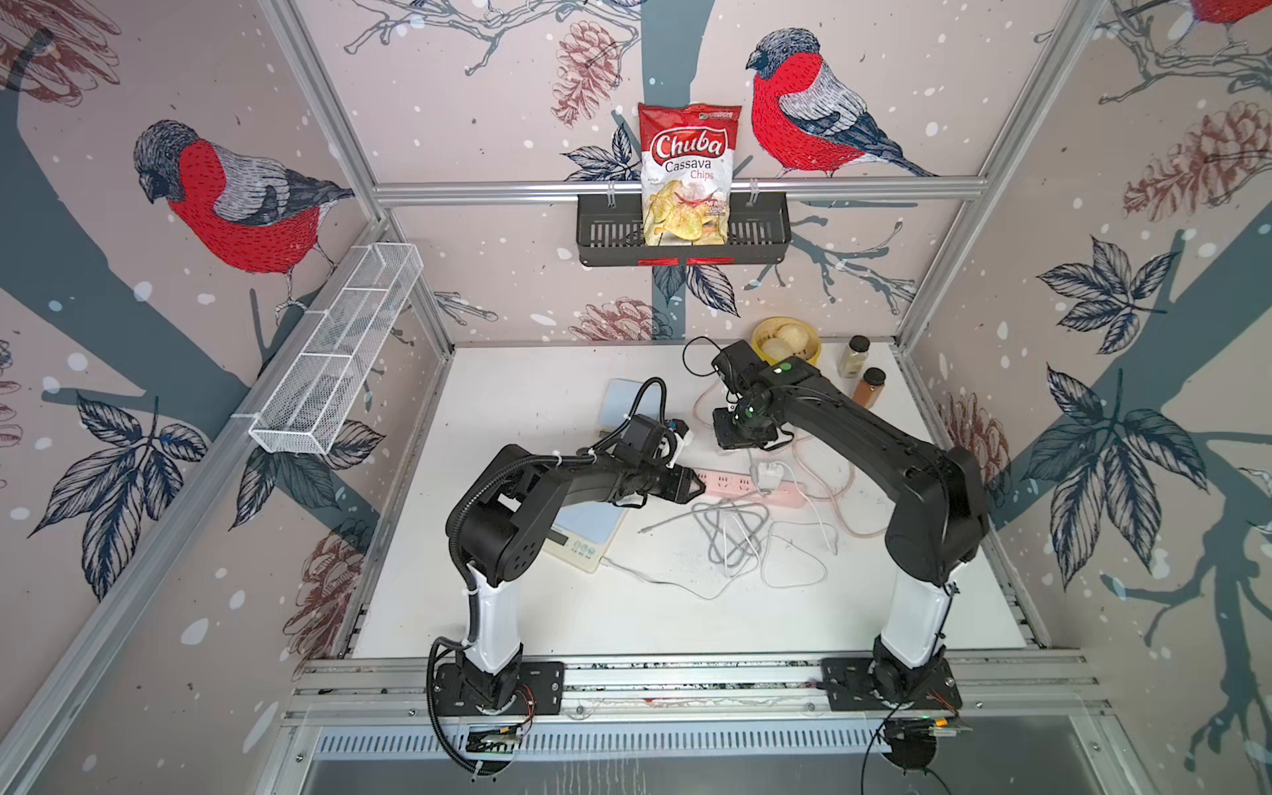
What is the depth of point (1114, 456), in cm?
71.7
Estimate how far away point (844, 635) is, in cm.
80.5
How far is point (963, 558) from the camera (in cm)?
54.2
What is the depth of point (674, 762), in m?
0.695
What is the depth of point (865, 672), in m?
0.753
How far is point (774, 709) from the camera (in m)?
0.732
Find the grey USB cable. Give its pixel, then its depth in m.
(741, 523), 0.920 m
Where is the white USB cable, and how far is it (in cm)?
(763, 561), 87.1 cm
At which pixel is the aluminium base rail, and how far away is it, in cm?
(995, 683), 76.1 cm
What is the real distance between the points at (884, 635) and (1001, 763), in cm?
27.7
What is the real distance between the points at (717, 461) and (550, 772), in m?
0.582
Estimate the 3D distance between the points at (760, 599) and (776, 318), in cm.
67.0
